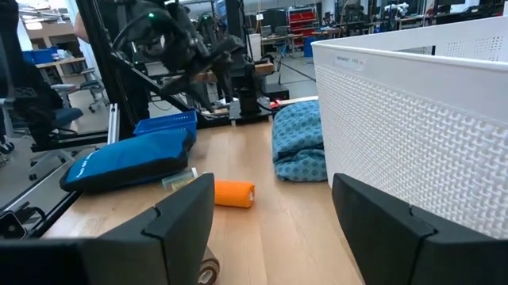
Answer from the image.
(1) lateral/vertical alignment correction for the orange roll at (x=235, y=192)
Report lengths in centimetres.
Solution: Translate 3.7 centimeters to the left and 14.7 centimeters down.
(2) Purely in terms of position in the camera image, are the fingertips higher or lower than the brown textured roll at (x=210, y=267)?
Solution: The fingertips are higher in the camera image.
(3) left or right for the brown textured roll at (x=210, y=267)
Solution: Should be left.
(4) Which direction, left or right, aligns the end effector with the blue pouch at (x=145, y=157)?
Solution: It's left for the blue pouch at (x=145, y=157).
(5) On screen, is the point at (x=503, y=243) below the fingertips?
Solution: Yes.
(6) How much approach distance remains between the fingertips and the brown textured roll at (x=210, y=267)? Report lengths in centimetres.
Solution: Roughly 10.4 centimeters ahead of the tips.
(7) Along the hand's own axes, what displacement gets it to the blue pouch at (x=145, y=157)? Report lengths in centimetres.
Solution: The TCP reaches the blue pouch at (x=145, y=157) after a tool-frame translation of 20.9 centimeters to the left, 13.9 centimeters down and 33.5 centimeters forward.
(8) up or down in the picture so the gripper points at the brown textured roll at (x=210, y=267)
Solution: Down, as the camera sees it.
